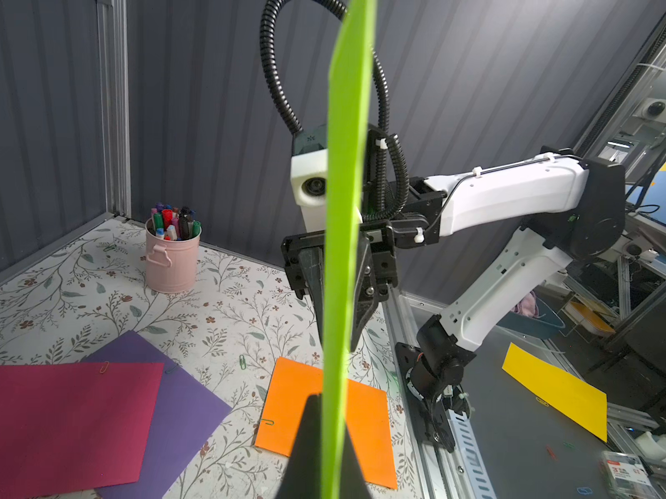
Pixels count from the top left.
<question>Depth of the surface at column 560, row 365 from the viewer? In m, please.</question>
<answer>0.803 metres</answer>
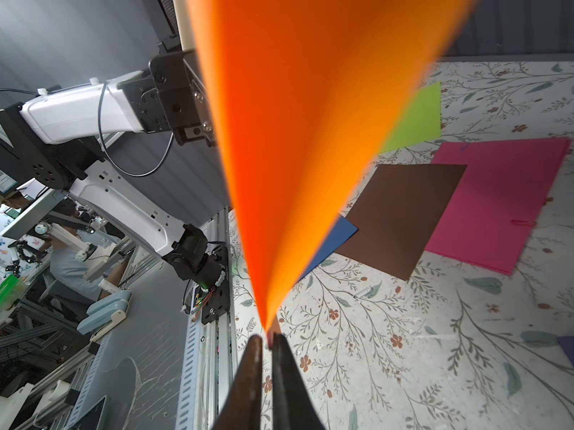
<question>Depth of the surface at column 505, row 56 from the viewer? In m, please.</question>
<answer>0.521 metres</answer>
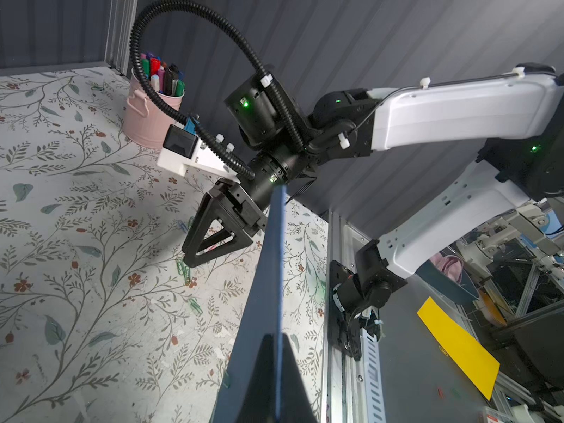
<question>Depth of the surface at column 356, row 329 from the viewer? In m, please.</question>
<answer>0.475 metres</answer>
